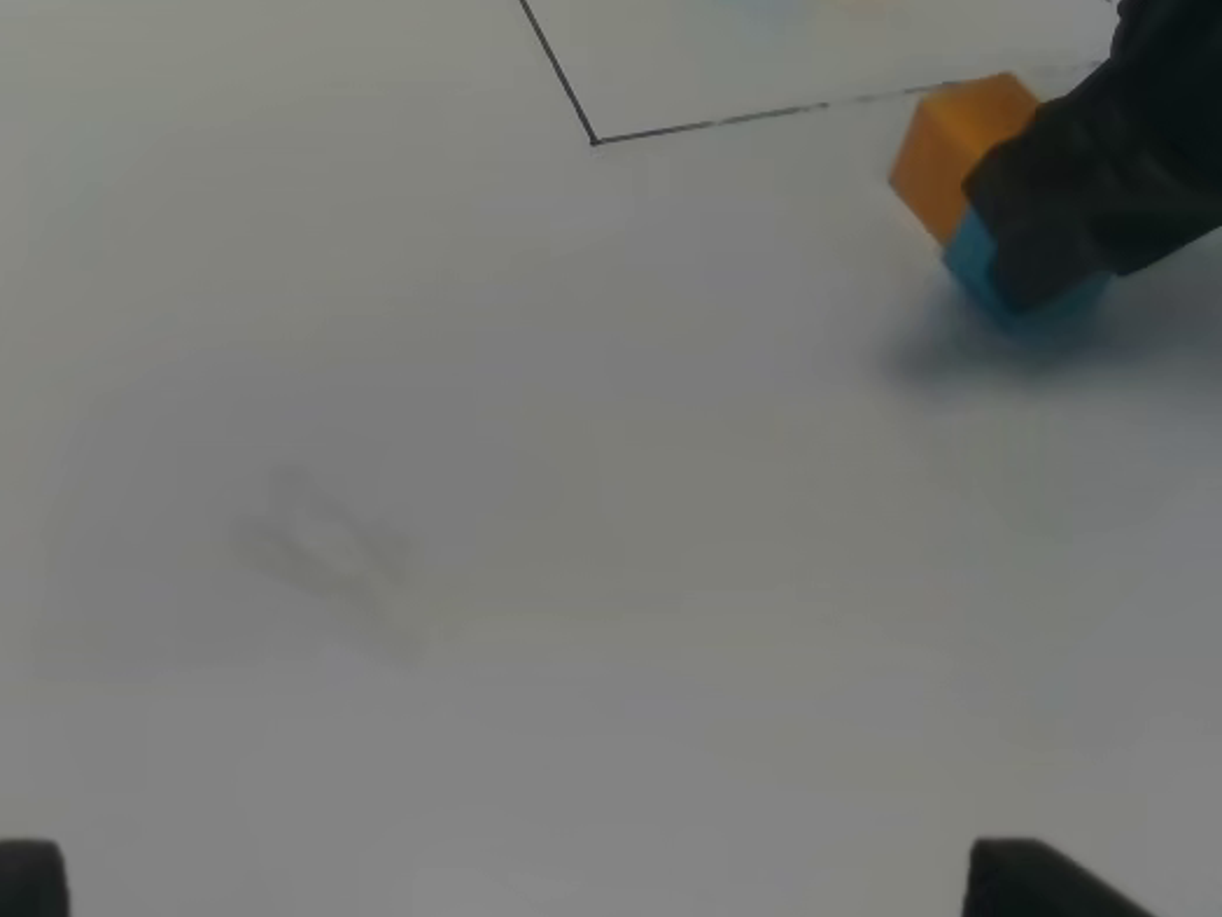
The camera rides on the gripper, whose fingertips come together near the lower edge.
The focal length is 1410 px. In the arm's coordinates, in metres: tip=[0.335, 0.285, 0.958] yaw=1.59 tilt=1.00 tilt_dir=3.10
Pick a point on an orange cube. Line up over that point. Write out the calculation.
Orange cube: pixel (959, 122)
Where the gripper would land: below the picture
Gap right in the picture ≈ 0.177 m
Gap up in the picture ≈ 0.339 m
Picture right, in the arm's axes = (cos(yaw), sin(yaw)) = (cos(1.59), sin(1.59)) = (-0.019, 1.000)
Picture up, in the arm's axes = (-sin(yaw), cos(yaw)) = (-1.000, -0.019)
Move = gap right · picture right + gap up · picture up = 0.177 · (-0.019, 1.000) + 0.339 · (-1.000, -0.019) = (-0.342, 0.171) m
Goal = tip + move = (0.335, 0.285) + (-0.342, 0.171) = (-0.007, 0.456) m
Length of the move = √((-0.342)² + 0.171²) = 0.382 m
Already lined up (within 0.02 m)? 0.382 ≥ 0.02, so no
